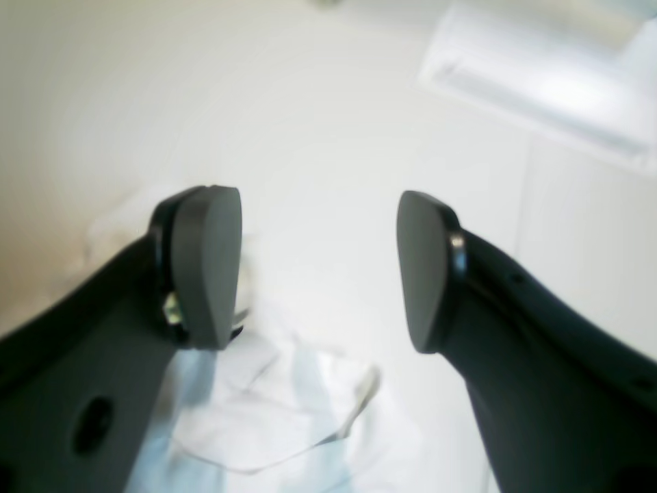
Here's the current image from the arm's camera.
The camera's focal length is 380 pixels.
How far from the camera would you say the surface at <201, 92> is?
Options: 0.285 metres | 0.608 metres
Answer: 0.285 metres
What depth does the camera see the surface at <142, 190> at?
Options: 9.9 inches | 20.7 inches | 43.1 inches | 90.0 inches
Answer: 9.9 inches
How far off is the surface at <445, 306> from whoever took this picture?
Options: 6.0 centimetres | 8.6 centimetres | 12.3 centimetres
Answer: 8.6 centimetres
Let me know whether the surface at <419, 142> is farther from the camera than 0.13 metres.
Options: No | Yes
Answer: Yes
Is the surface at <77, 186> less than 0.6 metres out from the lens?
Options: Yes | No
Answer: Yes
